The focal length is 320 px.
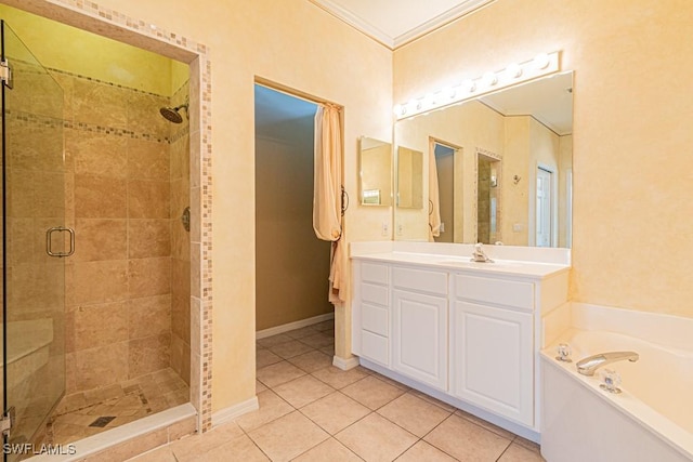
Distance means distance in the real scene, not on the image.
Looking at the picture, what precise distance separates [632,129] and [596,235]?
590 millimetres

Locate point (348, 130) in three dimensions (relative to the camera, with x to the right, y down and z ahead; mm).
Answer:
(13, -795, 2527)

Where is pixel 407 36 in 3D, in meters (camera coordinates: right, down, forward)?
(0.52, -1.66, 2.73)

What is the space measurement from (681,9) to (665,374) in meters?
1.78

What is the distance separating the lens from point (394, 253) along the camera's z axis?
108 inches

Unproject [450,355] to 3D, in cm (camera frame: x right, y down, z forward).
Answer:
(63, 75, 192)

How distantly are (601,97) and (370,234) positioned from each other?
5.63 ft

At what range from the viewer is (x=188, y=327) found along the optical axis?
7.14ft

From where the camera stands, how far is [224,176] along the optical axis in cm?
184

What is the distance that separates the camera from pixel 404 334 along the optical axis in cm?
219

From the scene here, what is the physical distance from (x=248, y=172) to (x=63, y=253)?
132 centimetres

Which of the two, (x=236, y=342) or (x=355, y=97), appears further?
(x=355, y=97)

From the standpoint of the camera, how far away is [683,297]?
1.58 metres

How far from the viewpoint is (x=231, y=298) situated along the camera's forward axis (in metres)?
1.87

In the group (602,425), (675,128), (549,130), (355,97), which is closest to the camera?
(602,425)

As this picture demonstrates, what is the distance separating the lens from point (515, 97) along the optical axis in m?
2.19

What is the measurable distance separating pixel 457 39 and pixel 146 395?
338cm

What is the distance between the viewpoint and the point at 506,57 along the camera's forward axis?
2.20m

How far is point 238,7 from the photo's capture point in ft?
6.17

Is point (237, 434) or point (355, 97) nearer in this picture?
point (237, 434)

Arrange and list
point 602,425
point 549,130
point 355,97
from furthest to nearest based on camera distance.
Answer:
point 355,97 → point 549,130 → point 602,425

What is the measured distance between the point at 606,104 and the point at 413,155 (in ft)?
4.41

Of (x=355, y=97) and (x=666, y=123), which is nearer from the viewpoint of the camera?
(x=666, y=123)
